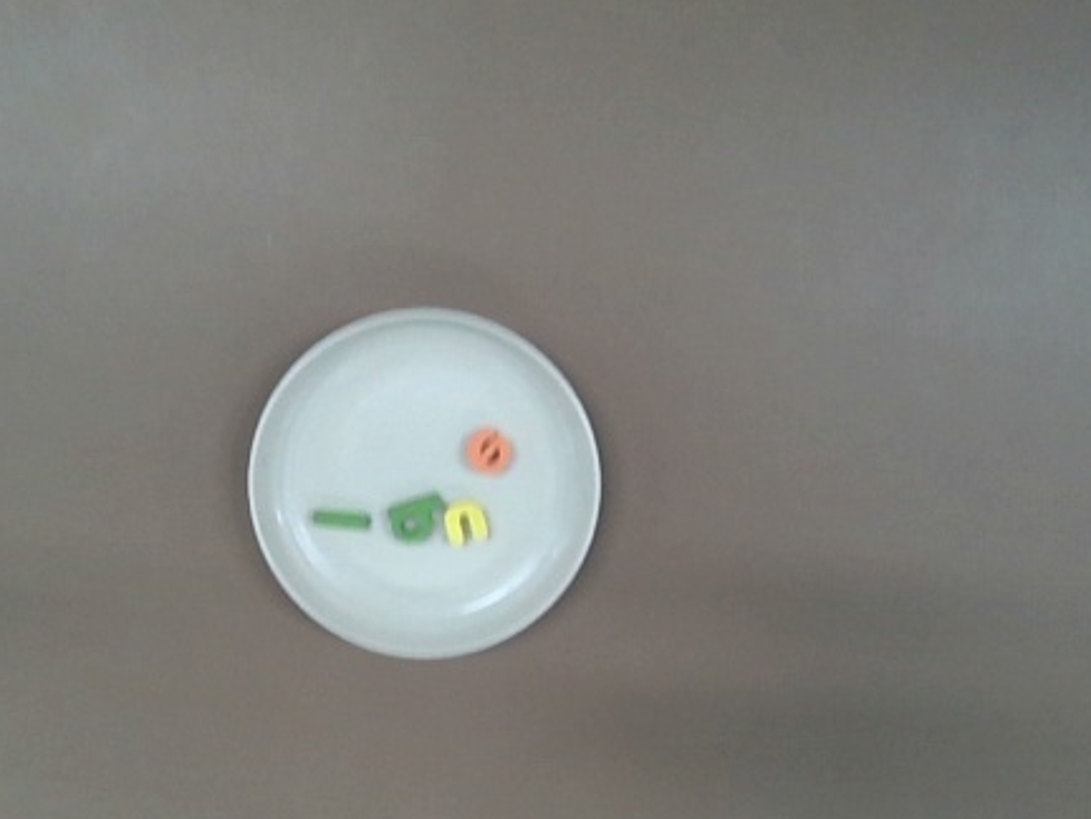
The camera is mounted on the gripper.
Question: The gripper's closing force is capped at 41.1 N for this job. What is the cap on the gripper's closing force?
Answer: The closing force is capped at 41.1 N.

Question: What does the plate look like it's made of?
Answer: Glazed ceramic, by the look

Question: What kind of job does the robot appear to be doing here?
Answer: Sorting or arranging small letters

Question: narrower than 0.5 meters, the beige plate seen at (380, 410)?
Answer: Yes

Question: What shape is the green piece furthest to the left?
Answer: It is a straight, narrow bar.

